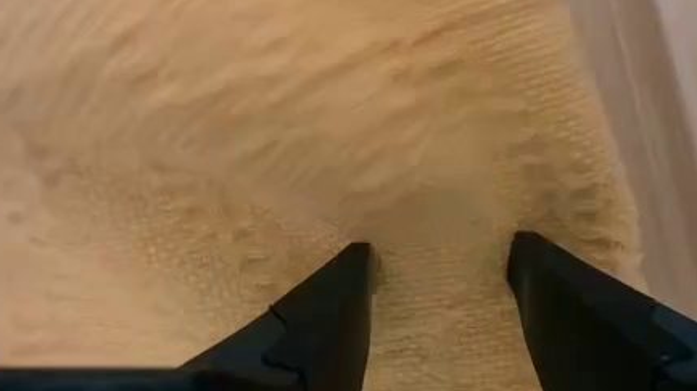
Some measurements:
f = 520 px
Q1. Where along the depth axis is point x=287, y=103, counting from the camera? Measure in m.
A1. Approx. 0.109m.

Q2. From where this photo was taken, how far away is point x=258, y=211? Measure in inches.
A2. Approx. 4.7in.

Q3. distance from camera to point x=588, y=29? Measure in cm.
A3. Approx. 9.8cm.

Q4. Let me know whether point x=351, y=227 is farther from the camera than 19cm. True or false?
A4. False.

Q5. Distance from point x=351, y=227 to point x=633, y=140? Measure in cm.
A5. Approx. 6.1cm.

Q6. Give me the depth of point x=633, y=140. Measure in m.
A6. Approx. 0.100m.

